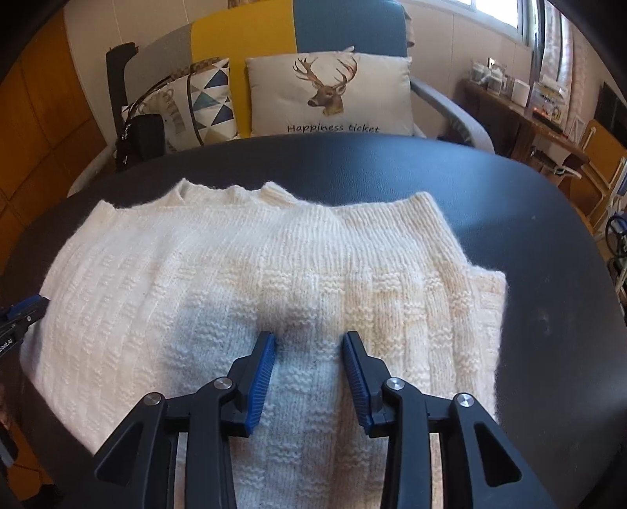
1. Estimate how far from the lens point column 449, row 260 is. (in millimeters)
137
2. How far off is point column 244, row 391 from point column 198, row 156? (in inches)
14.2
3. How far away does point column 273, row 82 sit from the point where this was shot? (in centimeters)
52.8
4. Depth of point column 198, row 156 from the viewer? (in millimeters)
315
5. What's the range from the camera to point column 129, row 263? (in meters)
0.154
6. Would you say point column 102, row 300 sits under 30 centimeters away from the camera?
yes
